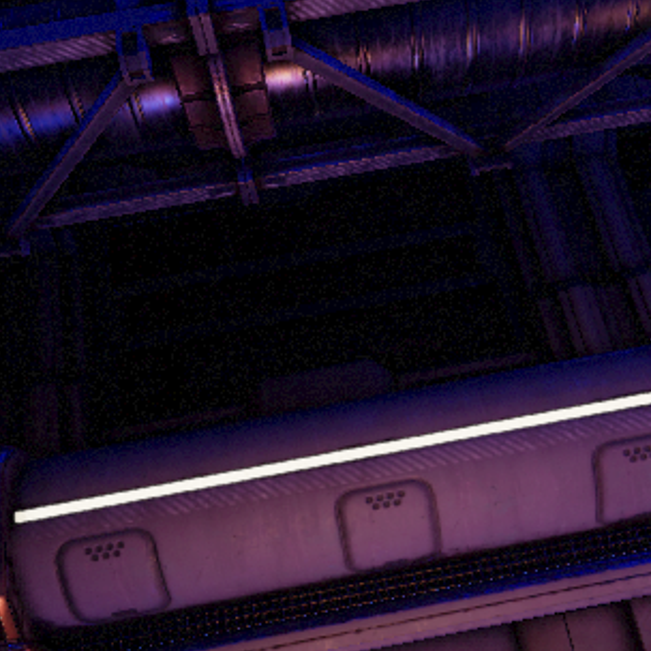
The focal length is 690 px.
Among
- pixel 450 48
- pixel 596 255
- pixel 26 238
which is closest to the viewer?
pixel 450 48

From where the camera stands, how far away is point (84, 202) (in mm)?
3633

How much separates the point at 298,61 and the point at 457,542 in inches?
120

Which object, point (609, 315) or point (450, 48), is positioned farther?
point (609, 315)

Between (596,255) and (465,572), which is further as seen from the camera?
(596,255)

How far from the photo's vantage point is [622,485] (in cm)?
432

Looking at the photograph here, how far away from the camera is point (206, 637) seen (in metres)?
4.37

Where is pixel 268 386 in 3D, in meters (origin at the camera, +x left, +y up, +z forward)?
(0.46, -0.53, 5.66)

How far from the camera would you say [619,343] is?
5489mm

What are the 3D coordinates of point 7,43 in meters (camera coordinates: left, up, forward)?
(1.18, 1.03, 2.76)

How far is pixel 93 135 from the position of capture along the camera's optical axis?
305 cm

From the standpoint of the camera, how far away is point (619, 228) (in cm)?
601

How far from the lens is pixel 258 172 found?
3640 mm

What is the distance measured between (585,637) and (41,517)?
153 inches

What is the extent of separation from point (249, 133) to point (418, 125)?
0.79 meters

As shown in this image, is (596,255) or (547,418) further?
(596,255)

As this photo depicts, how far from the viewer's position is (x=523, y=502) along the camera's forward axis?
4314 mm

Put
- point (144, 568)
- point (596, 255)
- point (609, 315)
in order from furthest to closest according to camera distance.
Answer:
point (596, 255)
point (609, 315)
point (144, 568)

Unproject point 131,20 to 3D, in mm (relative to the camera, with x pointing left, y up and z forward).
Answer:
(720, 1121, 2775)

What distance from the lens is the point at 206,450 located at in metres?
4.58

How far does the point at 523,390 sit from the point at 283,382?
200 centimetres

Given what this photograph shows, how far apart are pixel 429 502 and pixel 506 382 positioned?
40.7 inches

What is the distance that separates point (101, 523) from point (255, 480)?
1.02 metres
